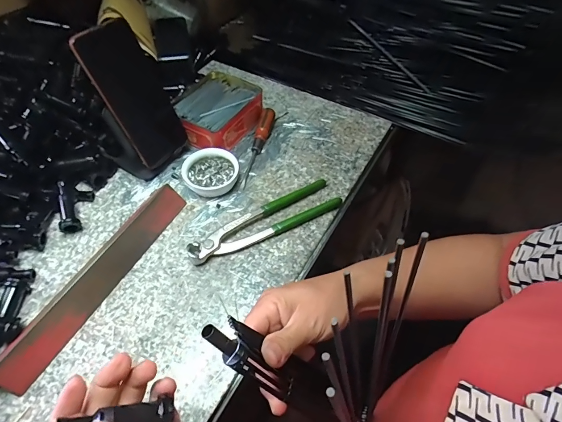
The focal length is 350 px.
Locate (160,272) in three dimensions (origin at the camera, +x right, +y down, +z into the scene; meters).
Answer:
(-0.140, 0.071, 0.396)

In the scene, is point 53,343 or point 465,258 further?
point 465,258

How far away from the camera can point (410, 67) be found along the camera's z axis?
0.592 metres

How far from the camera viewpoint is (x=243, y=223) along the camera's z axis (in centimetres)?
43.3

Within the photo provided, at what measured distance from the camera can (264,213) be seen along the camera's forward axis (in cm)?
43.9

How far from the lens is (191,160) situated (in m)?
0.475

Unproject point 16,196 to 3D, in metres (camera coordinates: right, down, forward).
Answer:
(-0.324, -0.017, 0.416)

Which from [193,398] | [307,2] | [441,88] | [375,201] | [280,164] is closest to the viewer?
[193,398]

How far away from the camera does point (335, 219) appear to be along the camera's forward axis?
454mm

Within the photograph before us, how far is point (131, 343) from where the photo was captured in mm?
346

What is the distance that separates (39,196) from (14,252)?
0.085 meters

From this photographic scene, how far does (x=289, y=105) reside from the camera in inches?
23.52

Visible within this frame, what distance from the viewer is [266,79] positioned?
2.100ft

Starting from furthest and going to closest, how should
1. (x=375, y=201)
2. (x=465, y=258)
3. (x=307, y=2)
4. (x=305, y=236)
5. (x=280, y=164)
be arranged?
(x=375, y=201) → (x=307, y=2) → (x=280, y=164) → (x=305, y=236) → (x=465, y=258)

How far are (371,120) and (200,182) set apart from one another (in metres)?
0.293

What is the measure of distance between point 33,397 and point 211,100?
16.76 inches

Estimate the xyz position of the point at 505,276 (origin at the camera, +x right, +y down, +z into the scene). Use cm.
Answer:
(22.0, 6.5, 35.2)

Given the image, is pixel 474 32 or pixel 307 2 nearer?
pixel 474 32

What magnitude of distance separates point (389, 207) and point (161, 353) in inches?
31.41

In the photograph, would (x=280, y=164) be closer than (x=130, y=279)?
No

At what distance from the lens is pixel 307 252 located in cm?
41.9

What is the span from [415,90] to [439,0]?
141 mm

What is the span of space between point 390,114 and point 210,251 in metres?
0.382
